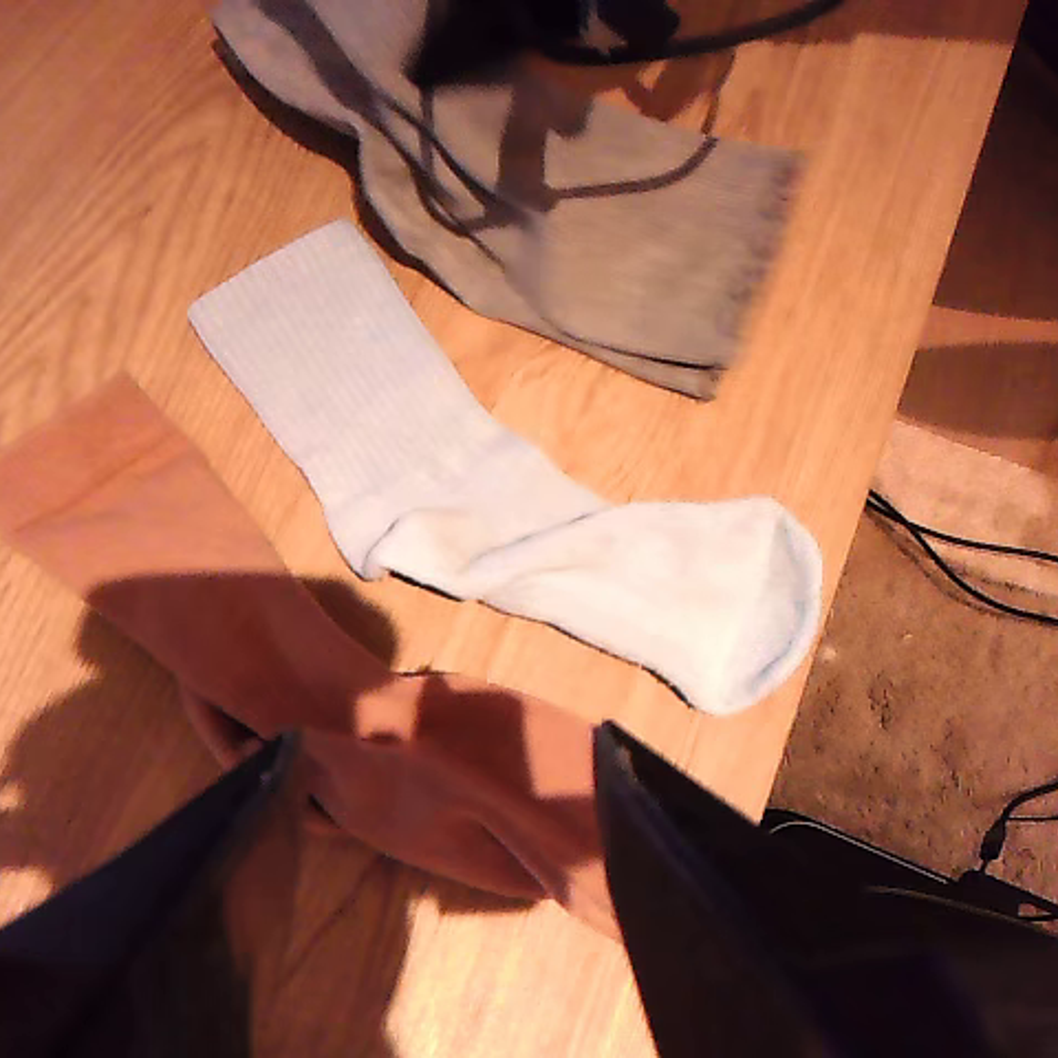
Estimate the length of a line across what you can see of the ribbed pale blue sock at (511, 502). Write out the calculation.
Real span ≈ 23.5 cm
Endpoints: (199, 298), (784, 680)
Apparent span = sqrt((784 - 199)^2 + (680 - 298)^2) = 699 px
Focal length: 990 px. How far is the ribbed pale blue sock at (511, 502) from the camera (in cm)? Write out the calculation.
Distance = focal length * real span / apparent span = 990 * 23.5 / 699 = 33.3 cm
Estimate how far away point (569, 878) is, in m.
0.282
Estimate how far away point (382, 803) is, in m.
0.282
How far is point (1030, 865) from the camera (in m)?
1.006
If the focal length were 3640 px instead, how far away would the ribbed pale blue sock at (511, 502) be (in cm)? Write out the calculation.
Distance = focal length * real span / apparent span = 3640 * 23.5 / 699 = 122.4 cm
